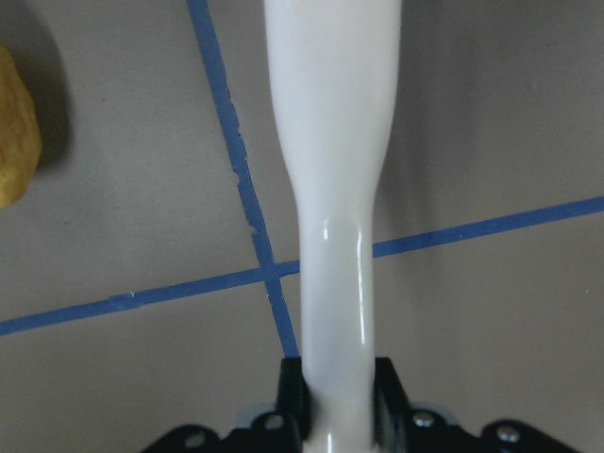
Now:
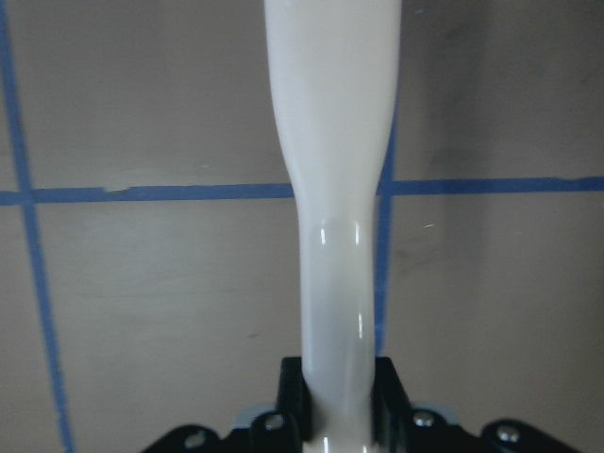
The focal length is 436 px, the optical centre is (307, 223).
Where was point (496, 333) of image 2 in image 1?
out of view
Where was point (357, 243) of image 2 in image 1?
moved
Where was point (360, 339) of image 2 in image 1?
moved
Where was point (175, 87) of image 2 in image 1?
out of view
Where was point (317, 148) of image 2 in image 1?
moved
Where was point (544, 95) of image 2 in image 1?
out of view
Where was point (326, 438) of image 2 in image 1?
moved
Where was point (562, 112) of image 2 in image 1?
out of view
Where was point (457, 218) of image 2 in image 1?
out of view
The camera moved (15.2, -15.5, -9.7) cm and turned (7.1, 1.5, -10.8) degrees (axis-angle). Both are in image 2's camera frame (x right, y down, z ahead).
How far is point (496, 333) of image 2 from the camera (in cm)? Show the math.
Same point in image 1: out of view, so can't triangulate
Depth by eye: about 32.7 cm
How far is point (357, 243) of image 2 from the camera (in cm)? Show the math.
Same point in image 1: it moved, so can't triangulate
Depth by eye: about 13.7 cm
